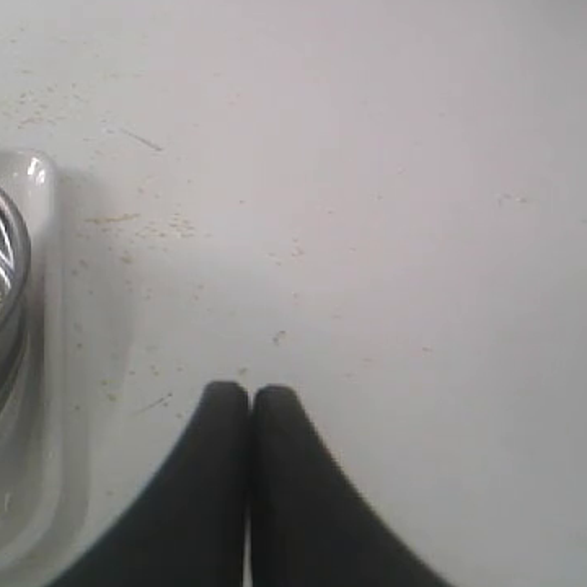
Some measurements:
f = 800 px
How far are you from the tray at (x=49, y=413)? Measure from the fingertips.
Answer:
22.1 centimetres from the fingertips.
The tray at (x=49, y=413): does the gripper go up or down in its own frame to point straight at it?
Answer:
It's down.
